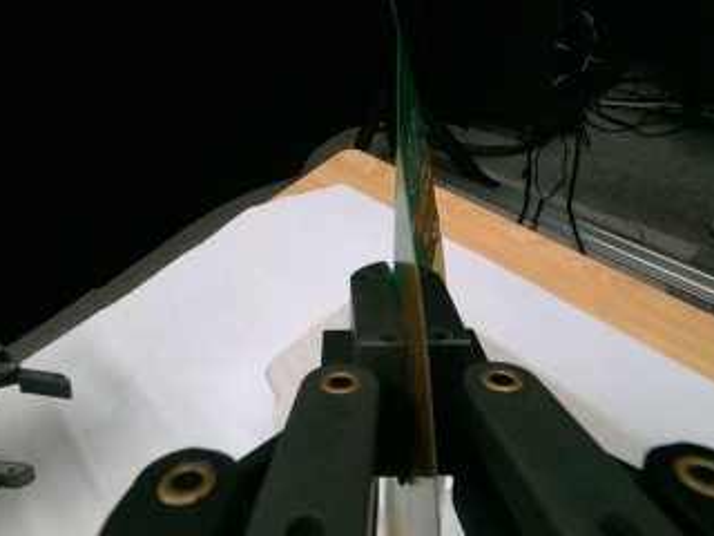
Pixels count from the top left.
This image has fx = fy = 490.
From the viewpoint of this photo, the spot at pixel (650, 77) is 1.85 m away.
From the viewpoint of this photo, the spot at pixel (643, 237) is 1.34 m away.
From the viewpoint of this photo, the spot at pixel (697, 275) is 1.20 m away.
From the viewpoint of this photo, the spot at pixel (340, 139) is 1.63 m away.
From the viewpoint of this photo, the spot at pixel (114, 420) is 0.45 m away.
